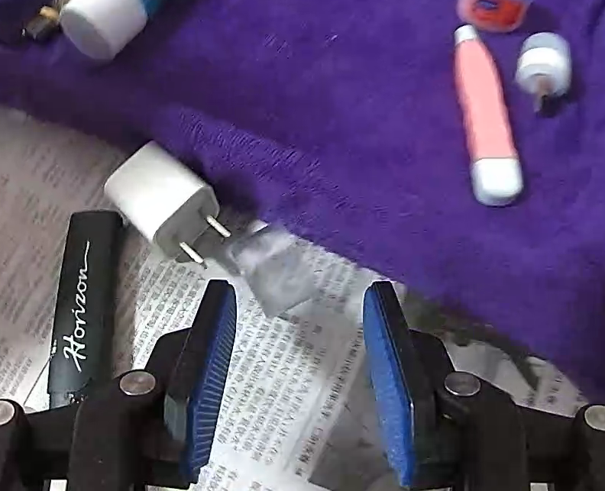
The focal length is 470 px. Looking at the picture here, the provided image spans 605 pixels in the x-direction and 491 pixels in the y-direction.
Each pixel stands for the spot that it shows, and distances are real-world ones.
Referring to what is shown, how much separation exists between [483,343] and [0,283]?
7.23 inches

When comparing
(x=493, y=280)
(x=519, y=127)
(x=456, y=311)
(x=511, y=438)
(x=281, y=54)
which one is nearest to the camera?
(x=511, y=438)

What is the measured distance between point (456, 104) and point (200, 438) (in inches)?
6.35

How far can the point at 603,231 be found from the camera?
4.98 inches

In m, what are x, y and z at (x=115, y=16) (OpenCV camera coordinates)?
(-0.085, -0.100, 0.179)

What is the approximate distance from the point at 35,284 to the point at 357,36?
17.6 cm

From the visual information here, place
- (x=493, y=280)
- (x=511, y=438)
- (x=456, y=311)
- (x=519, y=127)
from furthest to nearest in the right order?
(x=519, y=127), (x=456, y=311), (x=493, y=280), (x=511, y=438)

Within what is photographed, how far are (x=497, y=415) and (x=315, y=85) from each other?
0.154 m

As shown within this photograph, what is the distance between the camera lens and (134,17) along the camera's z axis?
0.187 m

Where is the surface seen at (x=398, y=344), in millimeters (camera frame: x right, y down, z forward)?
(19, 20, 93)

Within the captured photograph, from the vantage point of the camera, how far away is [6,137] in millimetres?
192

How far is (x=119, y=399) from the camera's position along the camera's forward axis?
0.075 metres

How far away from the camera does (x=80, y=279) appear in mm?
150

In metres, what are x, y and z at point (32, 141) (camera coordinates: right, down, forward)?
(-0.127, -0.045, 0.190)

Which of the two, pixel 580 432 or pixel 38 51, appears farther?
pixel 38 51

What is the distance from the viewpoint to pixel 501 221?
158 millimetres

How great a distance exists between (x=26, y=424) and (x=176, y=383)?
0.030 meters

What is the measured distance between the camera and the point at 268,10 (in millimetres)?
210

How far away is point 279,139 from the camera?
178 mm

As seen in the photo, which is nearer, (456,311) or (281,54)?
(456,311)

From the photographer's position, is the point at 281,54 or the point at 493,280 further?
the point at 281,54

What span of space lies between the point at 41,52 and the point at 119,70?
58 millimetres

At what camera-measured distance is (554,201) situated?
0.160 meters
